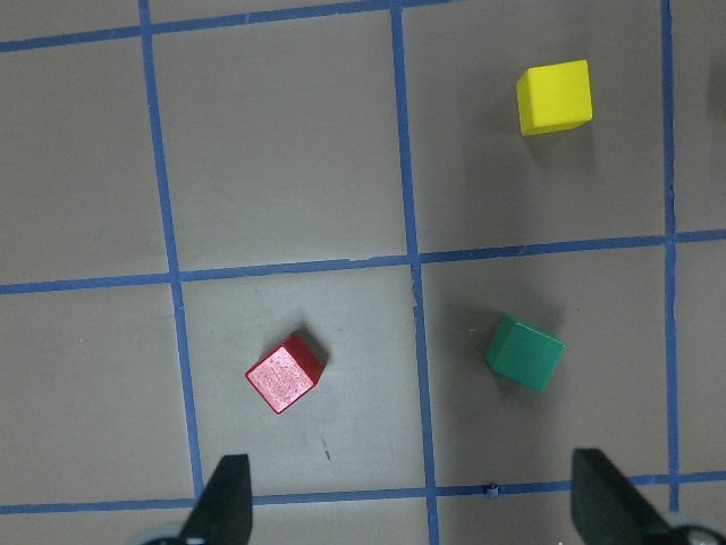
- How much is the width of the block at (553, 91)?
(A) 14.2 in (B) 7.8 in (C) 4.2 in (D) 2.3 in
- (D)
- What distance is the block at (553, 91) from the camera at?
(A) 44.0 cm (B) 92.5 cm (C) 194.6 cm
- (A)
